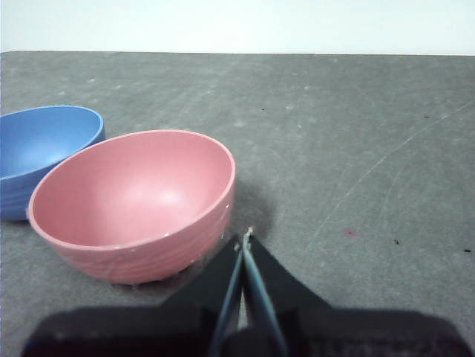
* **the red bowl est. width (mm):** 133
